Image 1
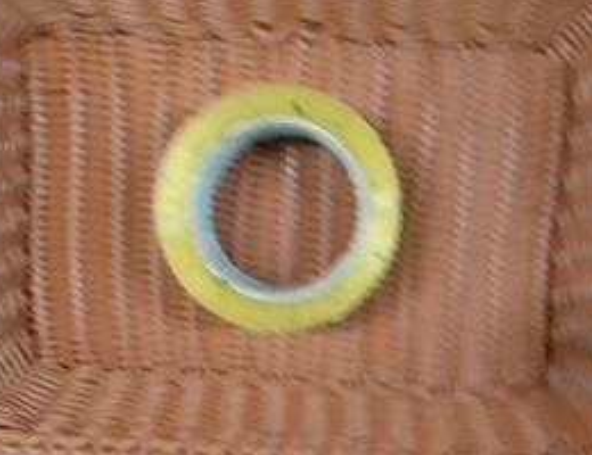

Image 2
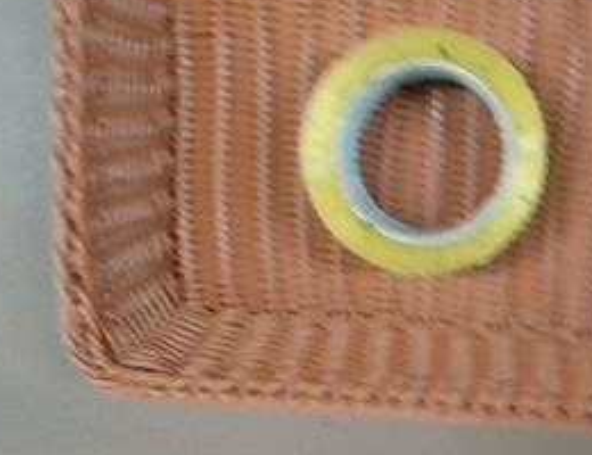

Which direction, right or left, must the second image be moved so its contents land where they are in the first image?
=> left
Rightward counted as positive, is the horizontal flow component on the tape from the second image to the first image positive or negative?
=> negative
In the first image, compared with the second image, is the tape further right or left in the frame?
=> left
